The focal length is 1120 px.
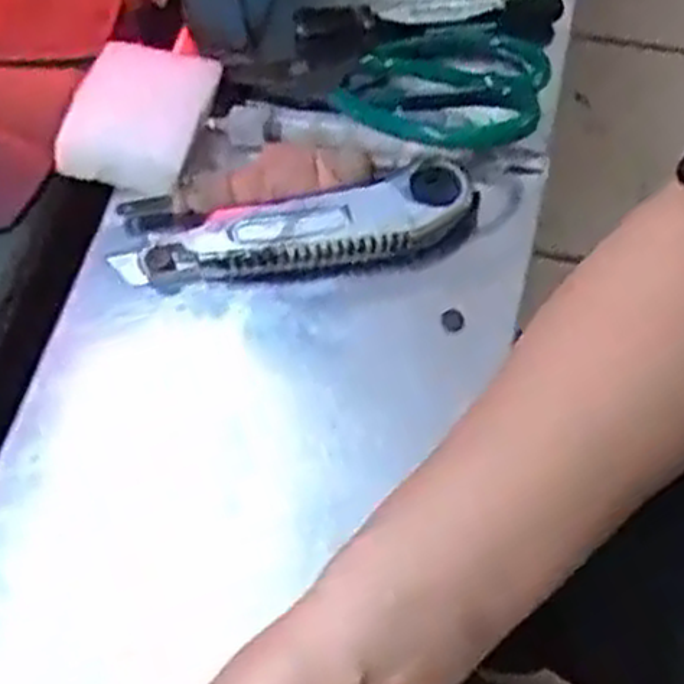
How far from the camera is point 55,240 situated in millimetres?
530

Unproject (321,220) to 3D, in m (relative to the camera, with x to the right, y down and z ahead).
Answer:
(-0.009, -0.054, 0.491)

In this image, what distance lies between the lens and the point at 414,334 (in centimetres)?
49.4

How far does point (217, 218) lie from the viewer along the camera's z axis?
19.56 inches

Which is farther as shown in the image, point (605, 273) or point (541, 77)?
point (541, 77)

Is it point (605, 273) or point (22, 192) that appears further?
point (22, 192)

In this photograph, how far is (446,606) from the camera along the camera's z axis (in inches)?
13.64

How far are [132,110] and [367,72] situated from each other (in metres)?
0.11

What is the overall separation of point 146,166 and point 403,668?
0.940 feet

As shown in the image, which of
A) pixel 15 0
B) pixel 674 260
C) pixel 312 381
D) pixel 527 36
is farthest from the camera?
pixel 15 0

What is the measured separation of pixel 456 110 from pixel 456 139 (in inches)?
0.64

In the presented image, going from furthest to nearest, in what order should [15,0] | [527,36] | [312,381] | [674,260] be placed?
[15,0] → [527,36] → [312,381] → [674,260]

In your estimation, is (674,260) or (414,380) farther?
(414,380)

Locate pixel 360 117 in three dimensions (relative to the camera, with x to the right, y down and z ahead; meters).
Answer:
(0.008, -0.104, 0.514)

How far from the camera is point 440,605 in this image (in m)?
0.34

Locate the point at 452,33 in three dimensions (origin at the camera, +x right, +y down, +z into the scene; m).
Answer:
(0.055, -0.153, 0.546)

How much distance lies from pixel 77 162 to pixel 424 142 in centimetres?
16.1

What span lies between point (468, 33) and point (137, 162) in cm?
17.4

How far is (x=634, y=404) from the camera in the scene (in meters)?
0.38

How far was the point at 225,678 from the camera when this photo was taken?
331mm

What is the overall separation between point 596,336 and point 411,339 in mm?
123

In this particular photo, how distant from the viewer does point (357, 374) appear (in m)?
0.49

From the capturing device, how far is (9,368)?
19.83 inches
